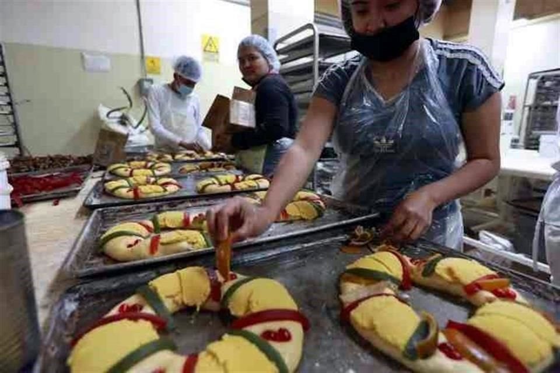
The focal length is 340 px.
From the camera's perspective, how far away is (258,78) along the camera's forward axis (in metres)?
2.00

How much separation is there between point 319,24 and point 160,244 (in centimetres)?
329

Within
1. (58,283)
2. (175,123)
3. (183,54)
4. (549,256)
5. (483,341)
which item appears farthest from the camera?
(183,54)

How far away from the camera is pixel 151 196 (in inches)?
53.0

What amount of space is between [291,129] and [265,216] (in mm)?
1314

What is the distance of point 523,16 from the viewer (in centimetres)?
475

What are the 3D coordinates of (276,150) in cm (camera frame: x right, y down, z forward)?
(-2, -21, 191)

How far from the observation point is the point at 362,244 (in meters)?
0.87

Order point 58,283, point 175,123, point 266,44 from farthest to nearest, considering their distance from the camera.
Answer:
point 175,123, point 266,44, point 58,283

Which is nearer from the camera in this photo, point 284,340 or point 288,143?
point 284,340

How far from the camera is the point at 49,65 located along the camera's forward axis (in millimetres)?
3357

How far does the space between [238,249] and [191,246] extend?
121 millimetres

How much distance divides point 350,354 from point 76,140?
389 centimetres

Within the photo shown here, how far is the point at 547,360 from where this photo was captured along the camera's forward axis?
1.58 feet

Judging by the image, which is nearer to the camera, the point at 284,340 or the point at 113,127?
the point at 284,340

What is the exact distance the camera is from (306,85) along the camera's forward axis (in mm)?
2764

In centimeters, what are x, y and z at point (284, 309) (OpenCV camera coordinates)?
(1, 20, 56)

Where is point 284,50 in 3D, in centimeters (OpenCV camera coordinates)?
(4, -117, 293)

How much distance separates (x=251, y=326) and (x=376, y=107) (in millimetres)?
704

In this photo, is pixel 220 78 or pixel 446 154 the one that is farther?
pixel 220 78

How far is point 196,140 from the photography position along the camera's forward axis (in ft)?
10.2

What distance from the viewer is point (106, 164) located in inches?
83.7

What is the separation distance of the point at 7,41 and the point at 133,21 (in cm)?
117
